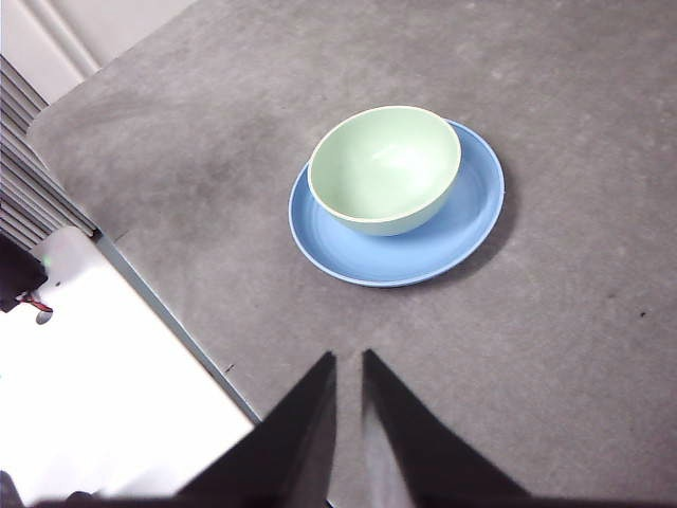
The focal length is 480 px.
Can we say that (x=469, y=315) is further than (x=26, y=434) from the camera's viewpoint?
No

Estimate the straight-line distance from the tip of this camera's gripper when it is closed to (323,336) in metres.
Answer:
0.286

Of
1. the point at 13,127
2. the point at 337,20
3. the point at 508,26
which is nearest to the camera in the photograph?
the point at 508,26

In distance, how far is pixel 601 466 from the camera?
310 mm

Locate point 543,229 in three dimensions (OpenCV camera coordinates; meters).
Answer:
(0.167, -0.020, 0.408)

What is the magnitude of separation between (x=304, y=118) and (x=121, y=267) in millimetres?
262

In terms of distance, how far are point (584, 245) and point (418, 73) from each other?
281 millimetres

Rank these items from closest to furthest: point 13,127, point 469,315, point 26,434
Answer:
point 469,315 < point 26,434 < point 13,127

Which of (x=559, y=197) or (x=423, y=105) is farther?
(x=423, y=105)

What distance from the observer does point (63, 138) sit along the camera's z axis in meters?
0.645

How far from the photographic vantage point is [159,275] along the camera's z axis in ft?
1.581

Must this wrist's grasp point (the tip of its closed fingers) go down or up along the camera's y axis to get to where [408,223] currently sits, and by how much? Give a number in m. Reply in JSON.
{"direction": "up", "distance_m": 0.053}

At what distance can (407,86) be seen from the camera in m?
0.546

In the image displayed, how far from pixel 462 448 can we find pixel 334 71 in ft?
1.886

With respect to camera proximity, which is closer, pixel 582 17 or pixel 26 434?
pixel 26 434

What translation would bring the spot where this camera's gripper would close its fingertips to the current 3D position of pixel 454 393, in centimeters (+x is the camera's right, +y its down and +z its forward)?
(7.8, 7.4, 23.0)

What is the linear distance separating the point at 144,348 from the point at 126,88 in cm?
41.7

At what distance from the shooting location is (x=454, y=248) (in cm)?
41.1

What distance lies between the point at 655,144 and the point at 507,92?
0.492 feet

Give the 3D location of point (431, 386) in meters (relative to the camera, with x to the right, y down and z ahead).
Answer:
(0.063, 0.101, 0.359)

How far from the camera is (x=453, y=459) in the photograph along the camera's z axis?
7.4 centimetres

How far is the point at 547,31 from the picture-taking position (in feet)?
1.769

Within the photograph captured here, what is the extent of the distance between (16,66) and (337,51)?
1045 mm

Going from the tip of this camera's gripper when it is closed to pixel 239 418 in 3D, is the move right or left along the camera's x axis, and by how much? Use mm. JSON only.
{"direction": "left", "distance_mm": 87}

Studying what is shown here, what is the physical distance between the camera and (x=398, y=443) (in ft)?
0.258

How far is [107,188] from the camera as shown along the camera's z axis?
1.871 ft

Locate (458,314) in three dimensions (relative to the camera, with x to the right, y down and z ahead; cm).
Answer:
(9.0, 5.0, 38.4)
